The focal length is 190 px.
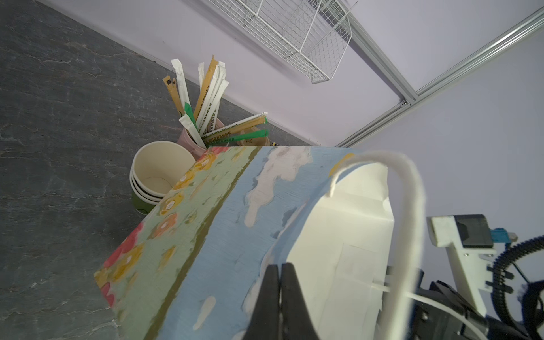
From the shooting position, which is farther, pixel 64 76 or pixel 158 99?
pixel 158 99

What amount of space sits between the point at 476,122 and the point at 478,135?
1.64 inches

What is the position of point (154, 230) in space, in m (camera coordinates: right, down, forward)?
(-0.118, 0.057, 0.185)

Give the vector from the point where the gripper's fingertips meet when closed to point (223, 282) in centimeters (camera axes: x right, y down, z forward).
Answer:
(-3.0, 1.3, 2.0)

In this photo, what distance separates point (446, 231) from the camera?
0.206 m

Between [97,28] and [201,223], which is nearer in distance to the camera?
[201,223]

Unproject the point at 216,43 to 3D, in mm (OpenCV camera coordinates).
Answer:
(-169, -332, 546)

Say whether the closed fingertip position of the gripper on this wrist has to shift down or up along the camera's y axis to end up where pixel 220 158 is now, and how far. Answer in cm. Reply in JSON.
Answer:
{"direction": "up", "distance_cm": 6.0}

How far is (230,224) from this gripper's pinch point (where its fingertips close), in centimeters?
5.7

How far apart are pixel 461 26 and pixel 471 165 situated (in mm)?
374

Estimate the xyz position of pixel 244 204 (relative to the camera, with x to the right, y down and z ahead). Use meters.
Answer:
(-0.024, 0.026, 0.146)

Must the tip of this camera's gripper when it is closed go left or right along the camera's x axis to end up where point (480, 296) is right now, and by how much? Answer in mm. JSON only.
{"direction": "right", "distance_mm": 196}

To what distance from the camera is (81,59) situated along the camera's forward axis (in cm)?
42.3

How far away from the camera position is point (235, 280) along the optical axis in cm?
11.1

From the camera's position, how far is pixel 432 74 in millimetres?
658

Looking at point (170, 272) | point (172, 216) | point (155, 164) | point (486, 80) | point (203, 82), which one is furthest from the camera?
point (486, 80)

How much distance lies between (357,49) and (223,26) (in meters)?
0.393

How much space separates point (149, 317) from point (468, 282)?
0.923 ft

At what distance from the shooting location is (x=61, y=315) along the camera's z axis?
26.6cm

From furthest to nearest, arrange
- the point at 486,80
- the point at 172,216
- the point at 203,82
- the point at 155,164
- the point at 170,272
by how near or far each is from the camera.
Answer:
the point at 486,80 → the point at 203,82 → the point at 155,164 → the point at 172,216 → the point at 170,272

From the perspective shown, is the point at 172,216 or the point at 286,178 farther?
the point at 172,216

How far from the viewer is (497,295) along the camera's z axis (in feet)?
0.602

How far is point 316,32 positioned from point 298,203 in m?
0.565

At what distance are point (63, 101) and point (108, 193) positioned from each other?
19.5cm

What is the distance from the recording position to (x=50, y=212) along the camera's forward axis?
0.299 m

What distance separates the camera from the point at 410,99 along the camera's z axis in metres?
0.717

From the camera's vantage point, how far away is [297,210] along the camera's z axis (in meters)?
0.119
